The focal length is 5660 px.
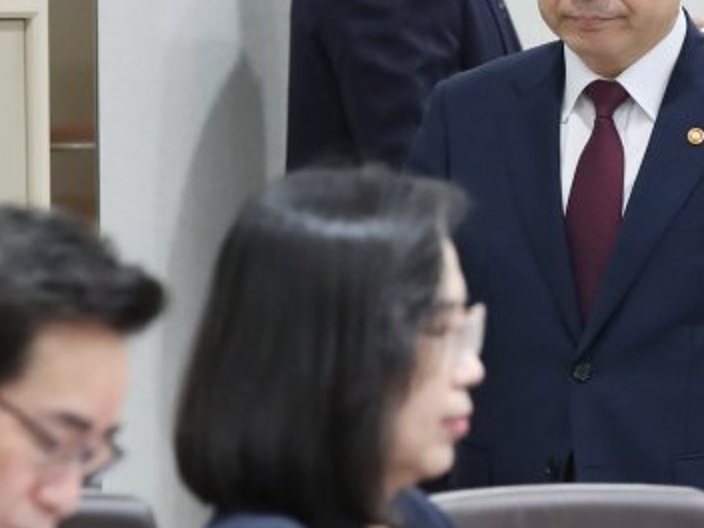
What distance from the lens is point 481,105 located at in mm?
7217

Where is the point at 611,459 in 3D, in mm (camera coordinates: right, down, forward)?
(316, 238, 6914)

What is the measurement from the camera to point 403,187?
470 centimetres

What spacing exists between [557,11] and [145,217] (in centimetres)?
194

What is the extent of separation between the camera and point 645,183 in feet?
23.0

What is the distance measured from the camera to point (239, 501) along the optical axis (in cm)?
454

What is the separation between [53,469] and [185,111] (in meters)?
5.24

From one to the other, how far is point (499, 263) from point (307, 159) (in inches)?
70.9

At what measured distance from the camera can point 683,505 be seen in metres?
6.08

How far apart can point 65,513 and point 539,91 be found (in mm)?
3197

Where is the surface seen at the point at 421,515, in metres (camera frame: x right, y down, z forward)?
(0.06, 0.22, 5.01)

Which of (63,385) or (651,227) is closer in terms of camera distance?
(63,385)

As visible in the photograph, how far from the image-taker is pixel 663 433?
6920 mm

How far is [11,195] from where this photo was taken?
25.2 ft

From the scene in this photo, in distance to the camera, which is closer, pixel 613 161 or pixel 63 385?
pixel 63 385

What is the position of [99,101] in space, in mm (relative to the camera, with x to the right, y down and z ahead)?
(-386, -249, 8641)

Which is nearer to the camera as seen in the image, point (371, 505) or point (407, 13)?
point (371, 505)

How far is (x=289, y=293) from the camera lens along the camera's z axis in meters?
4.48

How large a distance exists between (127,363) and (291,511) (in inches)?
16.0

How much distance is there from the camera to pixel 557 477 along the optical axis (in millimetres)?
6985

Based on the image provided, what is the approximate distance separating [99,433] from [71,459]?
4 cm

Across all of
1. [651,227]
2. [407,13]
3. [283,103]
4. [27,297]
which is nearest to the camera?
[27,297]

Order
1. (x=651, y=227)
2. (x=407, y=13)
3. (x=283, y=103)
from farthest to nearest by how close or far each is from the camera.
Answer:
(x=283, y=103), (x=407, y=13), (x=651, y=227)
